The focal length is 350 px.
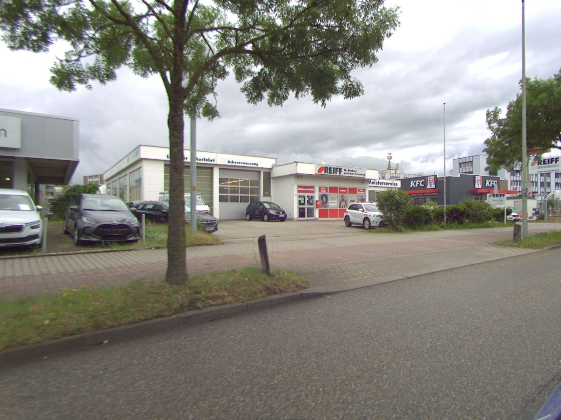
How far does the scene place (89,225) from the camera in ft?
34.0

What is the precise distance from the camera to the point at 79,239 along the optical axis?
10.5 m

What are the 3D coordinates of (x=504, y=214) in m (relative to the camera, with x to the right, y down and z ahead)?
(18.03, 0.32, 27.20)

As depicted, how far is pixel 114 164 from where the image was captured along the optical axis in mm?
35846

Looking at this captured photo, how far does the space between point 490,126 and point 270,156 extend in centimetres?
1776

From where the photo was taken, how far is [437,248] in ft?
37.6

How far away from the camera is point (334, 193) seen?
3157 cm

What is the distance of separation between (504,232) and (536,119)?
6.39 metres

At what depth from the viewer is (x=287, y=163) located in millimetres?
29227

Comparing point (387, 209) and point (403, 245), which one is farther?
point (387, 209)

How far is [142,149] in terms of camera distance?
2546 centimetres

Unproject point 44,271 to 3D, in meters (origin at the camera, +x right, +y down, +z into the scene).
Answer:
(-4.78, 1.20, 7.31)

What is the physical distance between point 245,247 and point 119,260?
375 cm

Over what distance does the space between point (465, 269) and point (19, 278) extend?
9.40 meters

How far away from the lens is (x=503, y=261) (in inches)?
372

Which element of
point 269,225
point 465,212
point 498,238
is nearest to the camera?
point 498,238

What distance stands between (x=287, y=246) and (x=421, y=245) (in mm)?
4968

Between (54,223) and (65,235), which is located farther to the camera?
(54,223)

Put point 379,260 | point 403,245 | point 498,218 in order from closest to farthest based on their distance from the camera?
point 379,260 < point 403,245 < point 498,218

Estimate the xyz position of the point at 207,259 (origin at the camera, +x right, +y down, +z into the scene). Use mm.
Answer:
(-1832, 1195, 8834)

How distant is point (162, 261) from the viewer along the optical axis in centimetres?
846

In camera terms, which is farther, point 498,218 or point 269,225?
point 498,218

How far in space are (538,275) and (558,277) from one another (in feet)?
1.24
